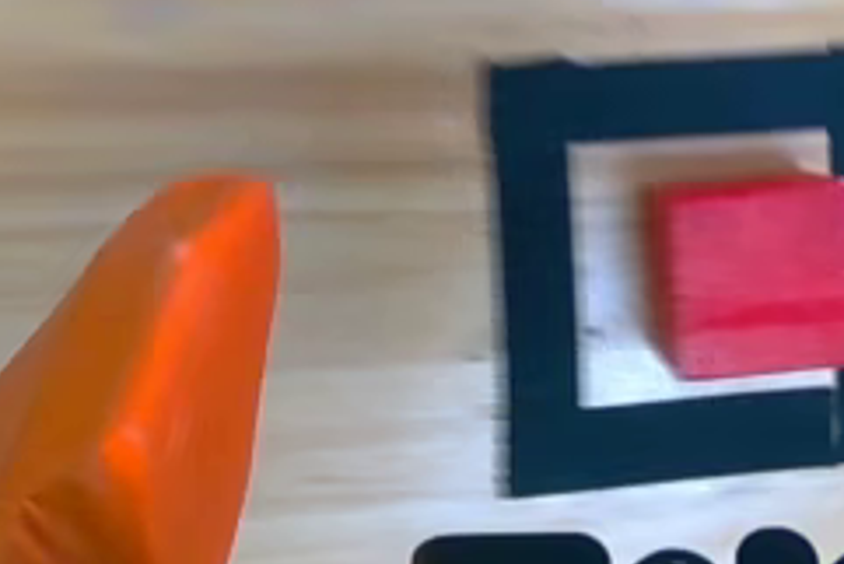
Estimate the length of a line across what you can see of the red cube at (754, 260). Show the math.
Actual span ≈ 4.2 cm
Opposite edges: (749, 181), (763, 373)
Apparent span = √((763 − 749)² + (373 − 181)²) = 193 px
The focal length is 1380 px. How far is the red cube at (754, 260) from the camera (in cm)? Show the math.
Depth = focal length × actual span / apparent span = 1380 × 4.2 / 193 = 30.0 cm
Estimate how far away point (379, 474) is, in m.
0.324
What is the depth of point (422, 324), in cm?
32.3
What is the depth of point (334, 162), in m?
0.320
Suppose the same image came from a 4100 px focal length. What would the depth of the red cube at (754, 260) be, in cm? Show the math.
Depth = focal length × actual span / apparent span = 4100 × 4.2 / 193 = 89.2 cm
